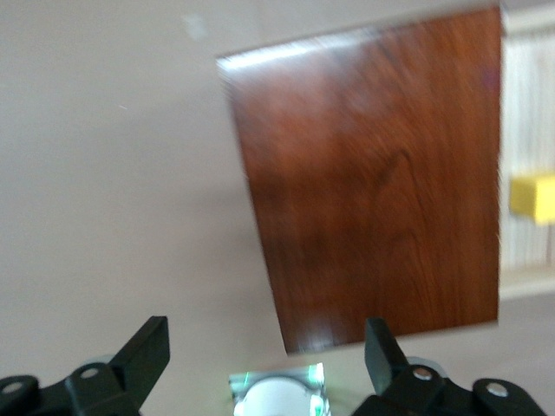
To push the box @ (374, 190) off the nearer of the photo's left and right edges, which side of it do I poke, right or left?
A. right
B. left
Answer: B
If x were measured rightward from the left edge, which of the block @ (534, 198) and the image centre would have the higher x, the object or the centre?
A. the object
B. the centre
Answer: A
